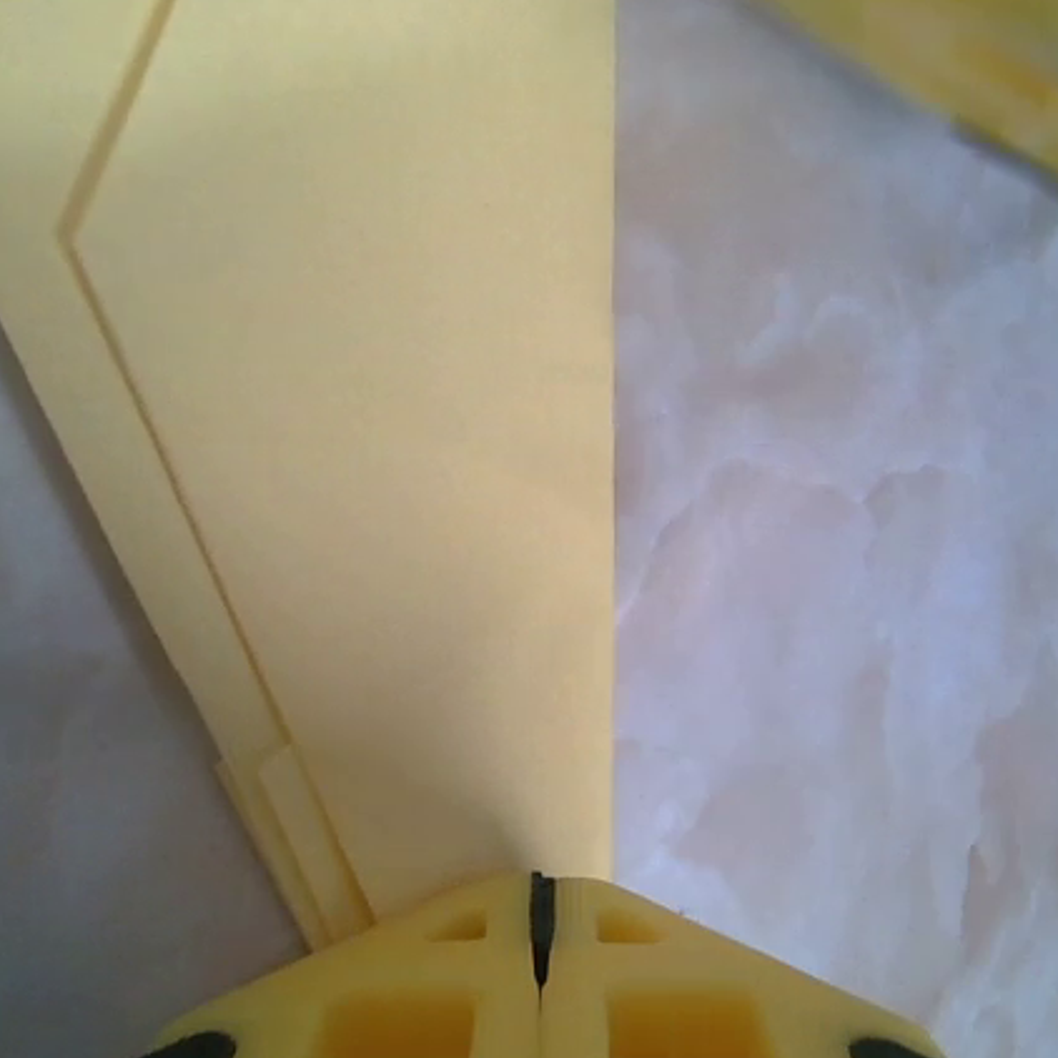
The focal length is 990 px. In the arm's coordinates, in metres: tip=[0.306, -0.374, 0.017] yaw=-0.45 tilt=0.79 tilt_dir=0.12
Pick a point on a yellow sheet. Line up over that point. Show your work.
Yellow sheet: at (374, 414)
Spot straight below the gripper: (516, 920)
Error right in the picture ≈ -0.017 m
Error up in the picture ≈ 0.049 m
Picture right, in the arm's axes = (cos(yaw), sin(yaw)) = (cos(-0.45), sin(-0.45)) = (0.900, -0.435)
Picture up, in the arm's axes = (-sin(yaw), cos(yaw)) = (0.435, 0.900)
Move = error right * picture right + error up * picture up = -0.017 * (0.900, -0.435) + 0.049 * (0.435, 0.900) = (0.006, 0.051) m
Target = tip + move = (0.306, -0.374) + (0.006, 0.051) = (0.312, -0.323) m
Length of the move = sqrt(0.006^2 + 0.051^2) = 0.051 m
Already lined up (within 0.02 m)? 0.051 >= 0.02, so no
